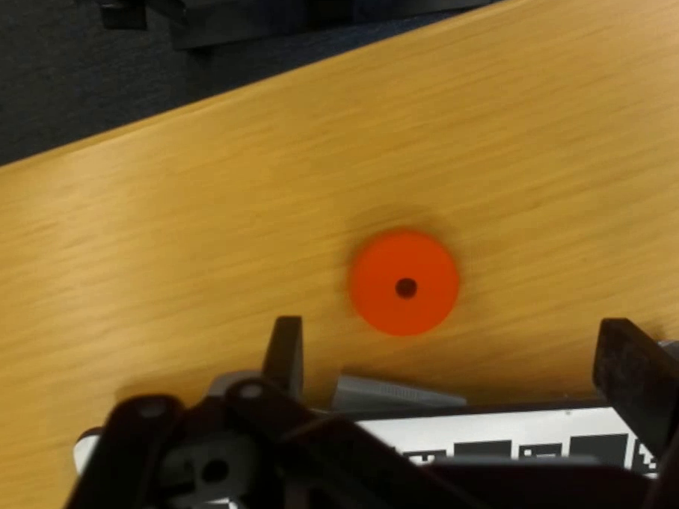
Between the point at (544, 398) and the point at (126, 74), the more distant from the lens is the point at (126, 74).
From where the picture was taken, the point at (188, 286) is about 19.3 centimetres away.
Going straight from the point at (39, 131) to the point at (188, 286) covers 117.0 centimetres.
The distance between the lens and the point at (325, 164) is 18.2 centimetres.
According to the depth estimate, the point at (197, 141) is 18.0 centimetres from the camera.
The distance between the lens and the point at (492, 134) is 17.9 centimetres.
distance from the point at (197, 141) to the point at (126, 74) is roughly 108.4 centimetres
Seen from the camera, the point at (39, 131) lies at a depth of 117.3 centimetres.
